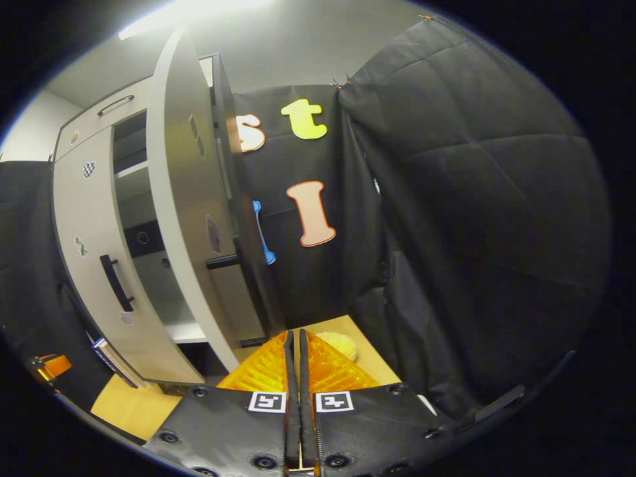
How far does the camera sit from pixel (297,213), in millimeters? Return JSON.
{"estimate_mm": 894}
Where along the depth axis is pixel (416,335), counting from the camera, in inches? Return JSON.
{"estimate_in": 32.3}
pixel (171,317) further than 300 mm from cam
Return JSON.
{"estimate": true}
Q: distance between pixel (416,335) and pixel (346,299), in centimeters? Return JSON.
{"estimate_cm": 41.9}
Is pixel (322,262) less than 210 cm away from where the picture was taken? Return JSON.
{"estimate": true}
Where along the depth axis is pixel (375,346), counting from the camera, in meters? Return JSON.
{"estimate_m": 1.007}
